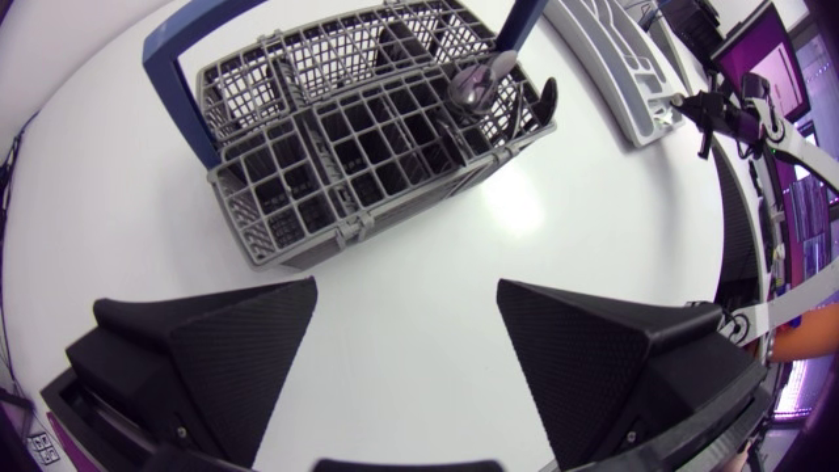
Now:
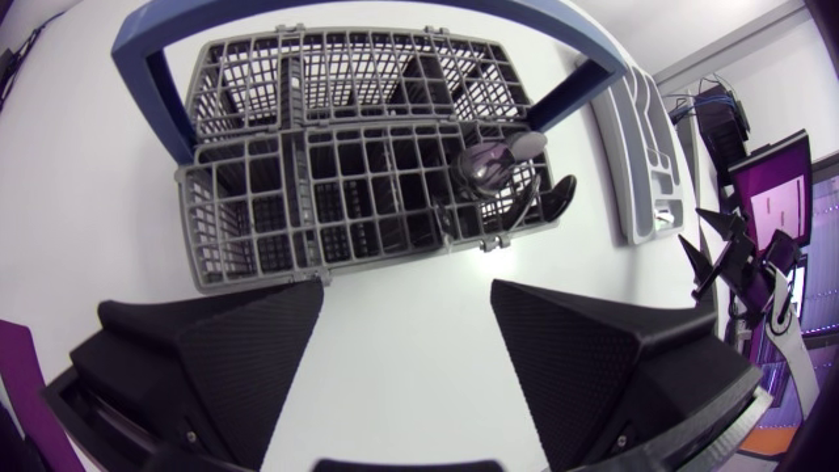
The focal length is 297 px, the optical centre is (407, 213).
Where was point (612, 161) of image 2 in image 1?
[594, 75]
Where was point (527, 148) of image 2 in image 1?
[503, 65]
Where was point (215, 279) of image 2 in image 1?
[267, 253]
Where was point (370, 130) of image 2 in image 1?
[367, 91]
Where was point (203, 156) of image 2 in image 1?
[228, 155]
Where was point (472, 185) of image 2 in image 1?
[468, 110]
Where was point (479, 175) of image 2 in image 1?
[470, 100]
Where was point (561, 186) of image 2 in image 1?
[546, 92]
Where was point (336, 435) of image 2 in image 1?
[419, 402]
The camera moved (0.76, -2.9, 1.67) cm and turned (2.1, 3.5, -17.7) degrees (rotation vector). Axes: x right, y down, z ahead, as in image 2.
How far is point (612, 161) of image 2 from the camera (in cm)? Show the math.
Same point in image 1: (594, 75)
Lens distortion: too large to triangulate
Depth by eye ≈ 38.3 cm
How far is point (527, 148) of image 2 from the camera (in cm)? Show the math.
Same point in image 1: (503, 65)
Lens distortion: too large to triangulate
Depth by eye ≈ 14.8 cm
